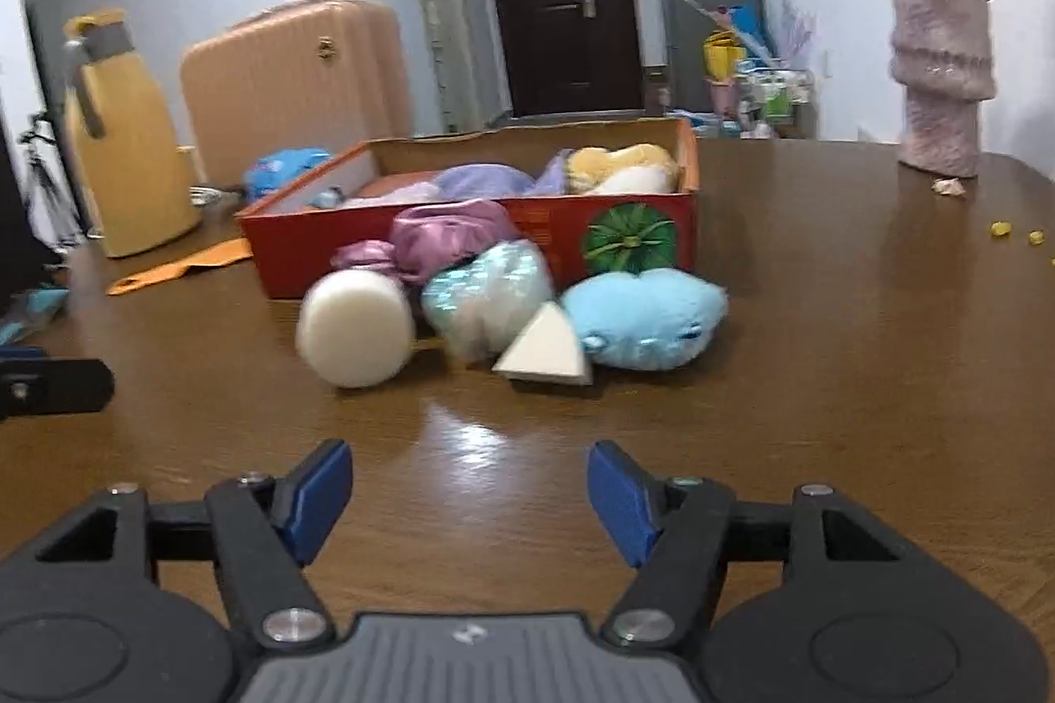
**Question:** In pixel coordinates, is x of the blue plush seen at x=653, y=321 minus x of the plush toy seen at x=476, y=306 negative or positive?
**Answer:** positive

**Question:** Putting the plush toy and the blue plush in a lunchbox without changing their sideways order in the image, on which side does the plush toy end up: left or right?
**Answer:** left

